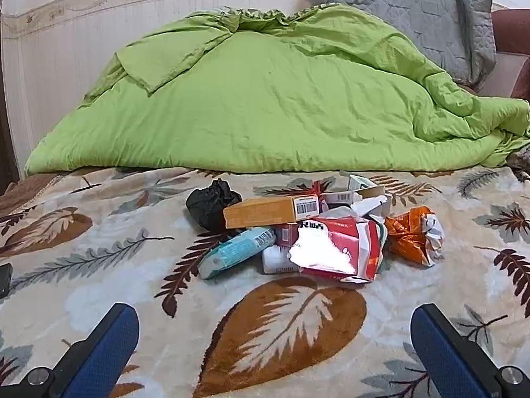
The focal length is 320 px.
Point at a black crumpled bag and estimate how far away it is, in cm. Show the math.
Position in the image: (213, 202)
Endpoints: (200, 227), (224, 180)
Apparent size = sqrt((224 - 200)**2 + (227 - 180)**2) = 53 px
Physical size ~ 6.8 cm
Distance from the camera = focal length * physical size / apparent size = 320 * 6.8 / 53 = 41.1 cm
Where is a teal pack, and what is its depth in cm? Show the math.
Position in the image: (234, 252)
Endpoints: (198, 270), (273, 230)
Apparent size = sqrt((273 - 198)**2 + (270 - 230)**2) = 85 px
Physical size ~ 8.7 cm
Distance from the camera = focal length * physical size / apparent size = 320 * 8.7 / 85 = 32.8 cm
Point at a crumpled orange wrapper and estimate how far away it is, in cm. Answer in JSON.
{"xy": [409, 239], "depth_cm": 33.7}
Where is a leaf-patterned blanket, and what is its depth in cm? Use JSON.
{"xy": [278, 388], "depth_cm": 19.9}
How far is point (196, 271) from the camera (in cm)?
33.1
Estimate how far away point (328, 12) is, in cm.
80.5
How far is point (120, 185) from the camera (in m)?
0.538
